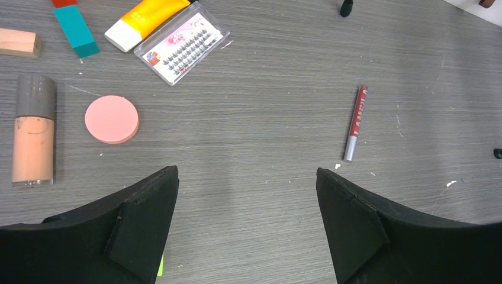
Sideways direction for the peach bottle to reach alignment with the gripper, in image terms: right.
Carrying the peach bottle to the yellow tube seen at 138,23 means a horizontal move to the right in the frame.
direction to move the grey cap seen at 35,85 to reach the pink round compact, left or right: right
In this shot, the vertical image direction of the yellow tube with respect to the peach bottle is up.
